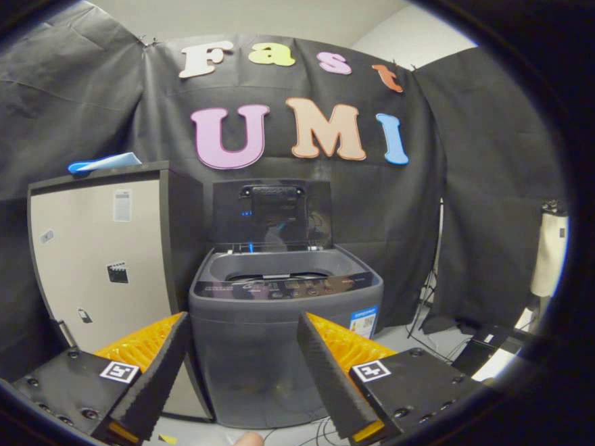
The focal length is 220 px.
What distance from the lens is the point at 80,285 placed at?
0.250 metres

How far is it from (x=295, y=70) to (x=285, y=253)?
910mm

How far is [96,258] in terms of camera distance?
0.859 feet

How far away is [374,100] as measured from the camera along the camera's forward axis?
87.4 centimetres

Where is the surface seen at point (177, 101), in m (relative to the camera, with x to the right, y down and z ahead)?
(-0.453, -0.588, 0.681)

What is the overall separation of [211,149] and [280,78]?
1.589ft

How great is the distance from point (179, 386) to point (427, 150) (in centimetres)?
144.8

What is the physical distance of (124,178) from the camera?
266mm

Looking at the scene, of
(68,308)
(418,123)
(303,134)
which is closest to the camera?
(68,308)

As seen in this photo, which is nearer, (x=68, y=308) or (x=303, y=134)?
(x=68, y=308)

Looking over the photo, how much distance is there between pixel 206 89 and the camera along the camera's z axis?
70.3 cm

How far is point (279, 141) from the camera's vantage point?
78.5 centimetres

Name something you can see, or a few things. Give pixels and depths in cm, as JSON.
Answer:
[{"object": "washing machine", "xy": [284, 342], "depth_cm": 32.2}]

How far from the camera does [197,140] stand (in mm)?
728

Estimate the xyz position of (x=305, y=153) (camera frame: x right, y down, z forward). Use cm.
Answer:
(4.1, -29.9, 80.5)

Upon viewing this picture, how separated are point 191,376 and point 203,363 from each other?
93 millimetres

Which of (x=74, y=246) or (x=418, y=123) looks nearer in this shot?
(x=74, y=246)

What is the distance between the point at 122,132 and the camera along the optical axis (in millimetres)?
550
